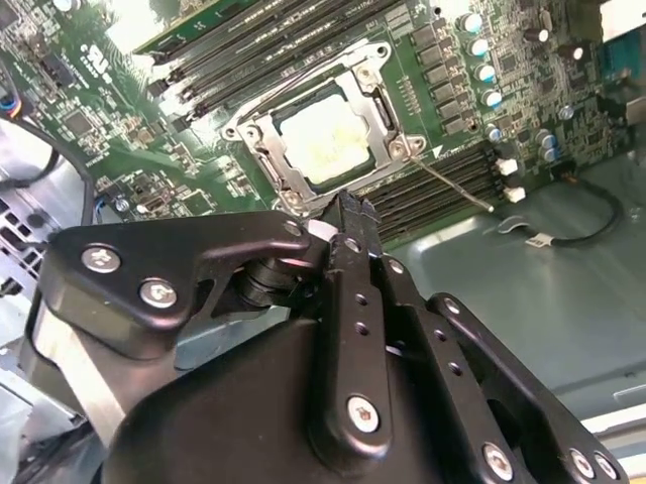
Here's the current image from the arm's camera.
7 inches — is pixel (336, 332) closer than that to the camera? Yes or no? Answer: Yes
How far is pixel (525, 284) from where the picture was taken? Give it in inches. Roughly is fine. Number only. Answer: 8
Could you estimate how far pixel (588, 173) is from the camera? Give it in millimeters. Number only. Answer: 240
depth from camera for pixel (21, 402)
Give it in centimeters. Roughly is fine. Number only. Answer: 23
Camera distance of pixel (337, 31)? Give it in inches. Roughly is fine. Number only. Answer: 8
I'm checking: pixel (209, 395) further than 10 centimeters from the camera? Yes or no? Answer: No
